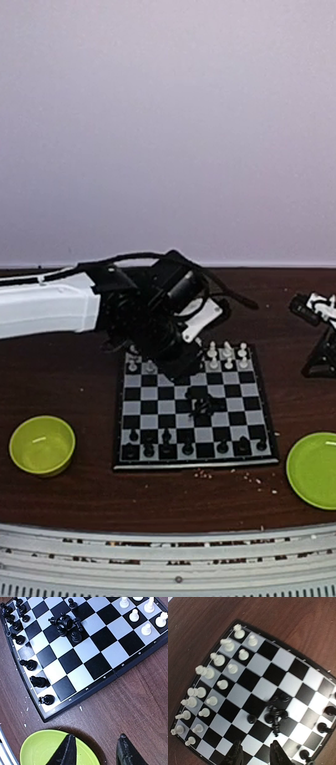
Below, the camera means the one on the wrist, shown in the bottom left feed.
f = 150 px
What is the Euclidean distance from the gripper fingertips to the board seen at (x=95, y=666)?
Close to 142 millimetres.
